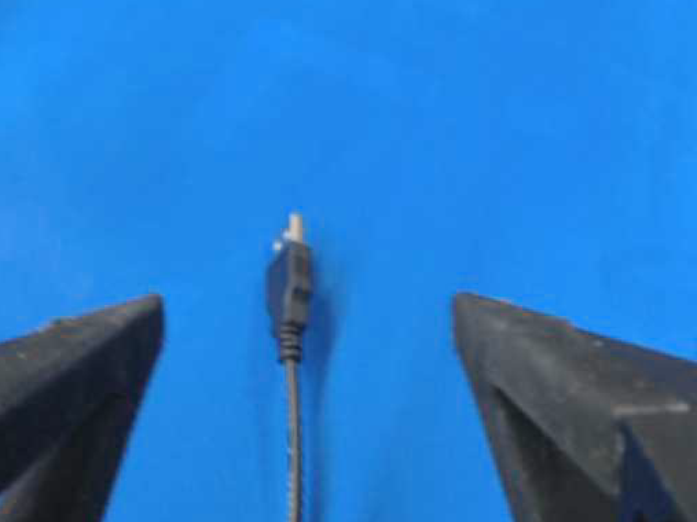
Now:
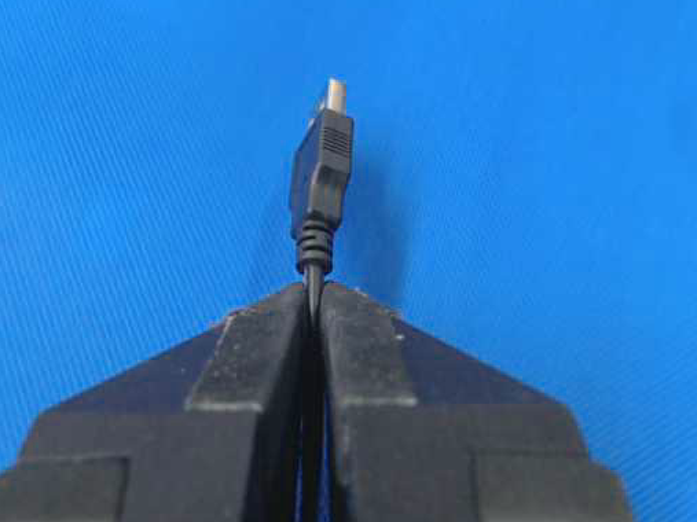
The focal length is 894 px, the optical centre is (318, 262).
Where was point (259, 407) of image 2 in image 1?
on the gripper
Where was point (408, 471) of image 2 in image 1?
on the gripper
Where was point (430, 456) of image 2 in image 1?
on the gripper
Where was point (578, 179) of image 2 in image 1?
hidden
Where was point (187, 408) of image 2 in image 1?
on the gripper
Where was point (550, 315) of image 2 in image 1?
hidden
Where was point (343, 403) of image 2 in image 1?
on the gripper
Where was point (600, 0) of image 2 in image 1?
[570, 173]
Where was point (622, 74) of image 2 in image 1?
[580, 236]
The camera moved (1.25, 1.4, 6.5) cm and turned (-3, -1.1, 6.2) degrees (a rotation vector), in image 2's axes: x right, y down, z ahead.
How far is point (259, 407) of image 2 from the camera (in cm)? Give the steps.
Match in image 1: it moves with the camera, so can't triangulate
Depth by eye ≈ 8.9 cm
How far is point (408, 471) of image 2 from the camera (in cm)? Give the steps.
Match in image 1: it moves with the camera, so can't triangulate
Depth by eye ≈ 8.1 cm
